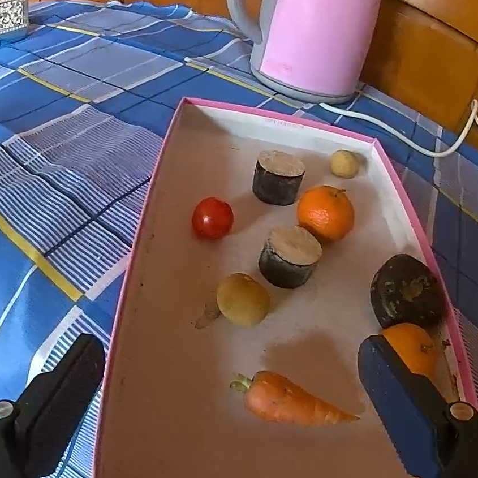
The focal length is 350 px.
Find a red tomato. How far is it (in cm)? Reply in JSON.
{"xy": [212, 216], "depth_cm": 20.1}
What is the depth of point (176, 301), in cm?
18.1
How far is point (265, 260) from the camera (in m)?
0.194
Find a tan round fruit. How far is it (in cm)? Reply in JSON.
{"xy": [244, 300], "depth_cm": 16.8}
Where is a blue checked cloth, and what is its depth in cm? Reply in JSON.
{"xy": [14, 157], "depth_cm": 23.5}
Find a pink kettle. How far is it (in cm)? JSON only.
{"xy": [313, 30], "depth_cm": 32.4}
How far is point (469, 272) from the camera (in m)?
0.253
